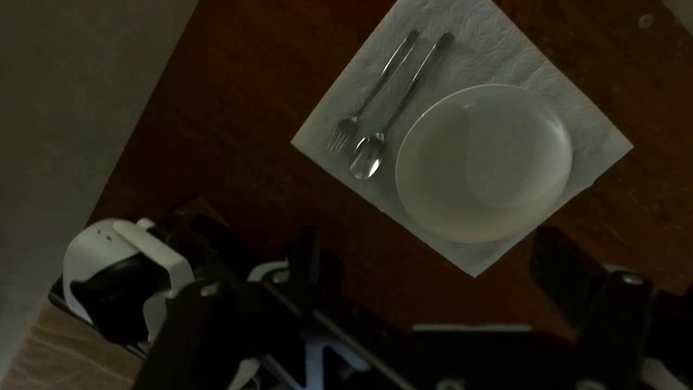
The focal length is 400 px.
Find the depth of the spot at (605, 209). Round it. 55 centimetres.
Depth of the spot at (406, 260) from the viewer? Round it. 61 centimetres.
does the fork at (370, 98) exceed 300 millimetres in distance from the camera Yes.
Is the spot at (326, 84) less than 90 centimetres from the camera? Yes.
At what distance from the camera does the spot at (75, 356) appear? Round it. 73 centimetres.
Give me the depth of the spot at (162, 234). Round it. 57 centimetres.
